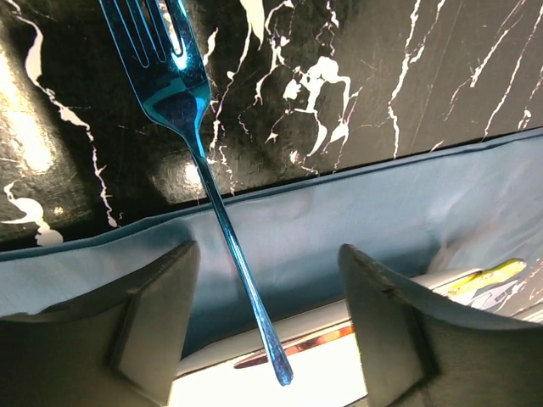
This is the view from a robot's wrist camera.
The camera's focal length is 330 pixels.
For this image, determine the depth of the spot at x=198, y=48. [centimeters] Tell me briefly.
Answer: The distance from the camera to the spot at x=198, y=48 is 10.4 centimeters.
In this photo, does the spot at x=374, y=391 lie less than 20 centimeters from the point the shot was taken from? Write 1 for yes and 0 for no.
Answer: 1
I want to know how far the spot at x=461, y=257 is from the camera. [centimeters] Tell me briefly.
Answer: From the viewpoint of this photo, the spot at x=461, y=257 is 28.4 centimeters away.
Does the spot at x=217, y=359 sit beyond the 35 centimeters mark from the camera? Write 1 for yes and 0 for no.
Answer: 0
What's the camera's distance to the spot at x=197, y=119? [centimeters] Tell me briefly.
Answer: The spot at x=197, y=119 has a depth from the camera of 11.3 centimeters.
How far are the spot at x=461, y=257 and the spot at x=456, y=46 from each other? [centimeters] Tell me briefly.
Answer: The distance from the spot at x=461, y=257 to the spot at x=456, y=46 is 19.6 centimeters.
